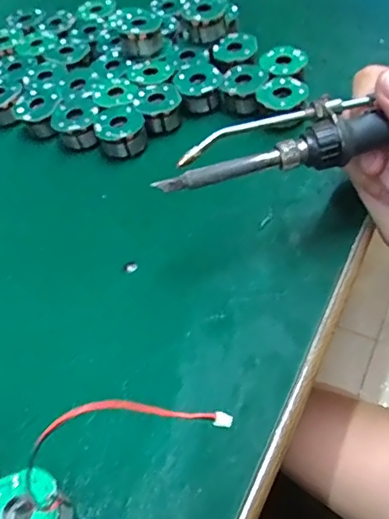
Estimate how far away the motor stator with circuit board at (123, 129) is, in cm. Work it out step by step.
Endpoints: (120, 105), (120, 160)
Real span ≈ 3.6 cm
Span in pixels = 160 - 105 = 55 px
Focal length ≈ 500 px
Distance = focal length × real span / span in pixels = 500 × 3.6 / 55 = 32.7 cm
